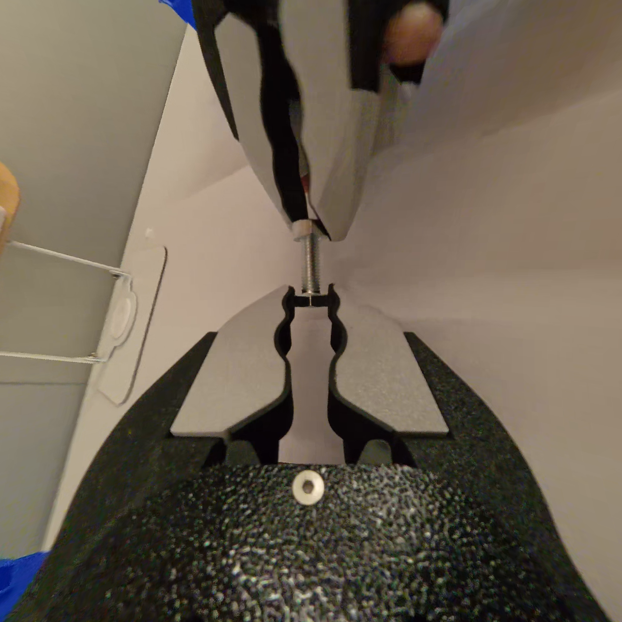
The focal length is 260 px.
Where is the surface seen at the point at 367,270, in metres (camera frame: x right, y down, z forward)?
(0.035, -0.025, 0.163)

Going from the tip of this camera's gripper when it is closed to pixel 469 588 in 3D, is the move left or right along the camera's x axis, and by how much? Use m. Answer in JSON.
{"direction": "right", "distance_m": 0.024}

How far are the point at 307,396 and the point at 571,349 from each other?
12.9cm

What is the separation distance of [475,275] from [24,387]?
59.0 centimetres

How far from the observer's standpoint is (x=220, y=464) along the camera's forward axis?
6.3 centimetres

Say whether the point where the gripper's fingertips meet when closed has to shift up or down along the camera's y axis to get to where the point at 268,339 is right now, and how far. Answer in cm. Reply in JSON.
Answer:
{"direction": "down", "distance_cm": 2.0}

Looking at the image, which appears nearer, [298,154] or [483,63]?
[298,154]

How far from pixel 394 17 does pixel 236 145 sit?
0.27 meters

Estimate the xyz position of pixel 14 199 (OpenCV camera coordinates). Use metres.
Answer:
(-0.377, -0.142, 0.332)

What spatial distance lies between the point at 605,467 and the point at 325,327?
0.428ft

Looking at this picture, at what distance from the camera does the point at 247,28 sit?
9.9 centimetres

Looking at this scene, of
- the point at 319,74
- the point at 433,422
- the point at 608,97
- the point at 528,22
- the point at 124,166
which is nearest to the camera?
the point at 433,422

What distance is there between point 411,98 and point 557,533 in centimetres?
22.1

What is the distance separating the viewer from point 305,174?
0.14m

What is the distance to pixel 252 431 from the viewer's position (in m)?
0.07

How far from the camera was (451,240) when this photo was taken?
0.448 feet

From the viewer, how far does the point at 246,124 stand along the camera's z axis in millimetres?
119

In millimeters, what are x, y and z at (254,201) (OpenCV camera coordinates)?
(-56, -108, 258)

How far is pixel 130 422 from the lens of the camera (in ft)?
0.21

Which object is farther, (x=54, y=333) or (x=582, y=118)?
(x=54, y=333)

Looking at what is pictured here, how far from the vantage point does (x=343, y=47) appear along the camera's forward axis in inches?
3.09

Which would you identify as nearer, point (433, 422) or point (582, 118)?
point (433, 422)

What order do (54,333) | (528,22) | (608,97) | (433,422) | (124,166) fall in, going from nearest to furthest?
1. (433,422)
2. (608,97)
3. (528,22)
4. (54,333)
5. (124,166)

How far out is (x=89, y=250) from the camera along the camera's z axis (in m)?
0.45

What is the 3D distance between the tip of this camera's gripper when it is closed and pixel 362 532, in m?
0.11

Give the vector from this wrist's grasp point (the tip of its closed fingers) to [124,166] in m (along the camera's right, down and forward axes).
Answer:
(-0.350, -0.262, 0.346)

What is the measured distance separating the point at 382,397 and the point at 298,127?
12.9 centimetres
